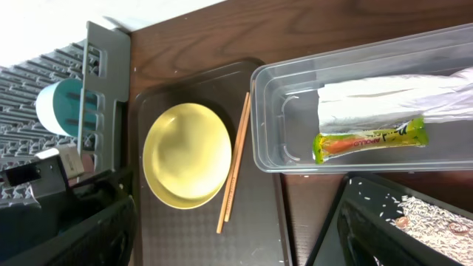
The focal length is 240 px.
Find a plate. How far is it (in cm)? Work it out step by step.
Location: (188, 145)
Edges: (186, 103), (186, 208)
Span in the image = 208 - 103 = 105 px
True span ≈ 19.0 cm
Distance from the camera = focal length × true span / span in the image = 240 × 19.0 / 105 = 43.4 cm
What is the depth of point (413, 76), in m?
0.30
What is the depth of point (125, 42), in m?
0.54
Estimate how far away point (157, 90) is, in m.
0.49
